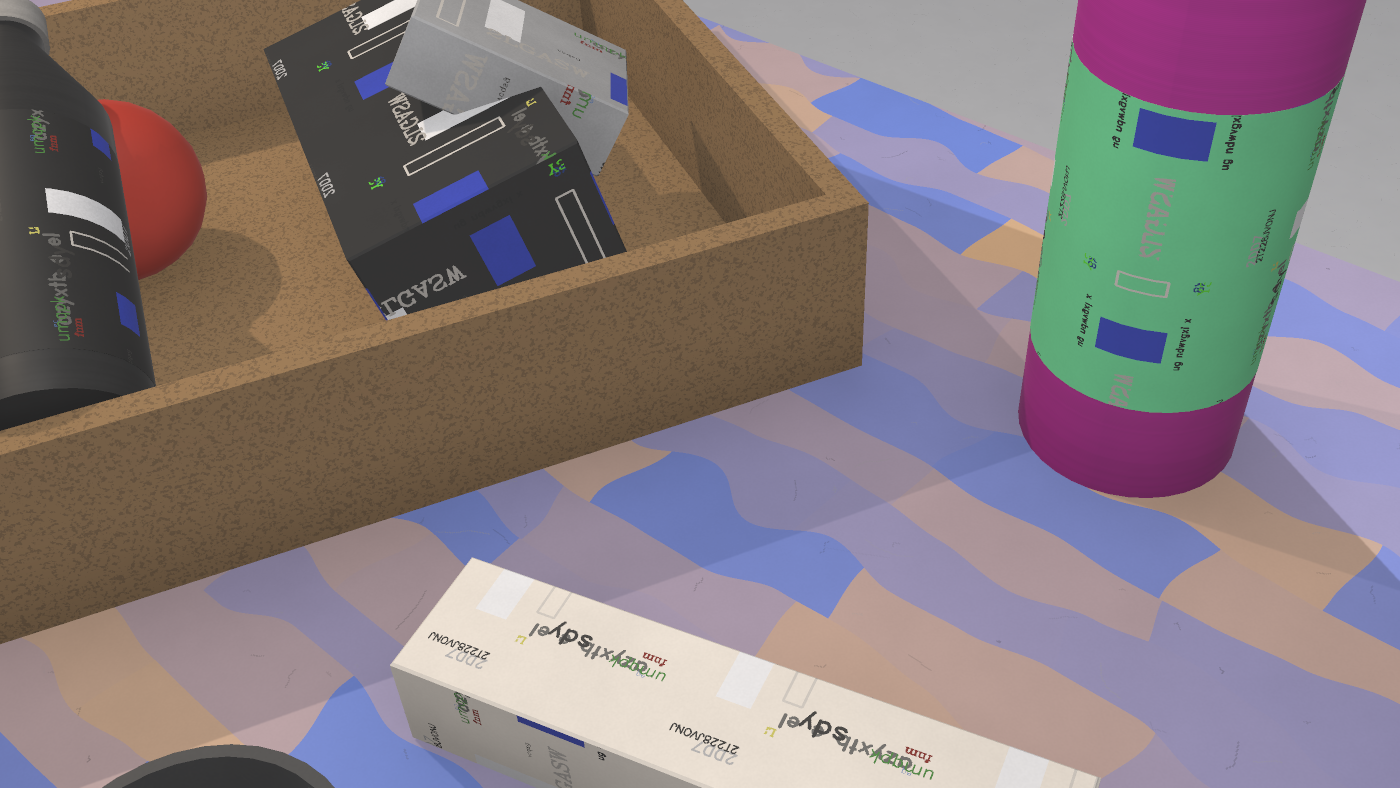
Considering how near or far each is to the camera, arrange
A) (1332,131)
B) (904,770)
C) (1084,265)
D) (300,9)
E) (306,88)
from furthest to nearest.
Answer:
(1332,131), (300,9), (306,88), (1084,265), (904,770)

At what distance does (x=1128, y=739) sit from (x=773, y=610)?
11.4 centimetres

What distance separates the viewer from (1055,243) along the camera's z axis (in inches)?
17.47

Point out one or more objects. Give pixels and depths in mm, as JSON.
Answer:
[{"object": "box", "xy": [512, 61], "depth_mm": 520}]

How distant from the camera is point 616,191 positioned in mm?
625

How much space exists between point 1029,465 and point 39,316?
1.079ft

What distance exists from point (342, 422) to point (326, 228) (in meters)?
0.186

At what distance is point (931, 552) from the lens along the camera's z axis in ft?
1.526

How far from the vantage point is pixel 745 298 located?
1.608 feet

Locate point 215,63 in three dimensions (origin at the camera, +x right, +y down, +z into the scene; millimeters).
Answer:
(-229, -156, 662)

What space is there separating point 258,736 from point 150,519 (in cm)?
8.0

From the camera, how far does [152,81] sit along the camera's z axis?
65.6cm

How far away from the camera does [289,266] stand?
59.5 cm

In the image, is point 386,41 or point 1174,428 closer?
point 1174,428

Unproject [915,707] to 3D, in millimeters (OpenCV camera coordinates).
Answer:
(65, 94, 421)

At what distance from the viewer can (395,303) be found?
0.508 m

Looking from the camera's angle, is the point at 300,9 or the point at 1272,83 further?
the point at 300,9

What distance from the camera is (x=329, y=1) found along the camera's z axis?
666mm
